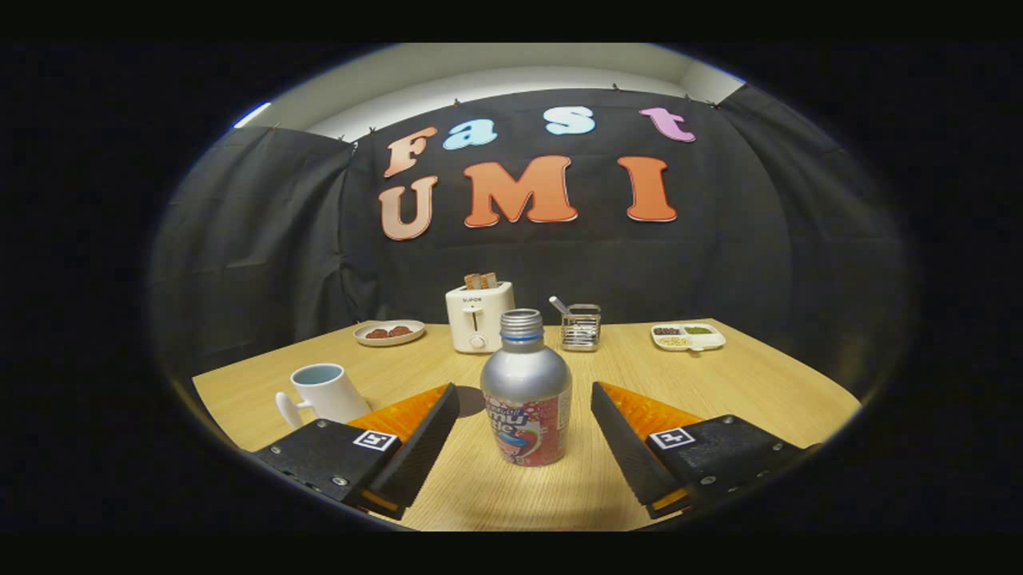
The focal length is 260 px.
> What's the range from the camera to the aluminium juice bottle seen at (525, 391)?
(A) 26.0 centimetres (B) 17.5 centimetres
B
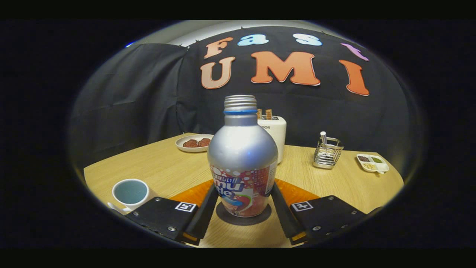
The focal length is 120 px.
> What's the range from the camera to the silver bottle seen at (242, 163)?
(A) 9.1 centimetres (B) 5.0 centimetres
A
